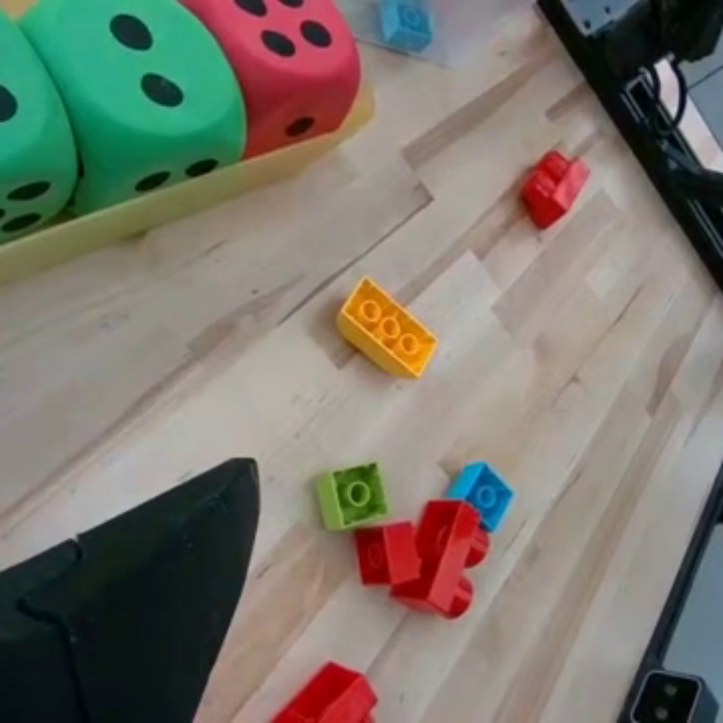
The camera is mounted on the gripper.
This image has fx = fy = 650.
> To back off from the red block at [386, 543], should the gripper slide right or left?
Right.
> In the image, to move the yellow block at [380, 330] to the blue block at [478, 489], is the direction down or up?
Down.
> Which side should the gripper move toward to increase its distance from the yellow block at [380, 330]?
Right.
> Looking through the camera, how would the blue block at [478, 489] have to move, left/right, up/down and forward/back, to end up at the red block at [386, 543]? [inches]
2.1 inches left, 0.7 inches down, 2.3 inches back.
